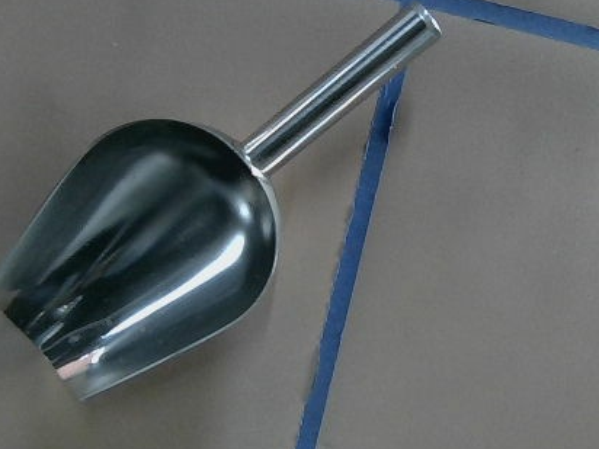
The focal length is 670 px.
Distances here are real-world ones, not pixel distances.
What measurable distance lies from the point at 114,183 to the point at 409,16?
14.4cm

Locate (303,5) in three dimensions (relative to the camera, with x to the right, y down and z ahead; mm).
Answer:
(2, -104, 319)

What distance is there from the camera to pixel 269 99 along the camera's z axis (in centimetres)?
32.4

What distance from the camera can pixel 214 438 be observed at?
1.110 feet

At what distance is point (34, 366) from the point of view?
34.0 centimetres

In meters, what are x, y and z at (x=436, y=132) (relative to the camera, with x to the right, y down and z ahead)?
(0.066, -0.044, 0.321)

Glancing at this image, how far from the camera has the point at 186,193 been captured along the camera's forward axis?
301mm

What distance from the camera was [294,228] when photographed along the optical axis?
32.8cm

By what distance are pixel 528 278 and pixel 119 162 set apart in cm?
19.9

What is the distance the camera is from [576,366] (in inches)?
12.85

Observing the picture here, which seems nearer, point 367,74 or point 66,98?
point 367,74

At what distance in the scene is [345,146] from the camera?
0.323 metres

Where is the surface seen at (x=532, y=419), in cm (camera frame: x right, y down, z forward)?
(11.7, 9.8, 32.9)

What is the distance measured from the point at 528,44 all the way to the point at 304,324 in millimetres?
174

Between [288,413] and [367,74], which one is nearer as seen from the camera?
[367,74]

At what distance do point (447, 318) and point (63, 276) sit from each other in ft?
0.596

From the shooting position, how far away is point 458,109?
0.319 m

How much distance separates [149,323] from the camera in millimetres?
312

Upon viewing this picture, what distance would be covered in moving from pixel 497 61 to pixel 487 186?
6.0 centimetres
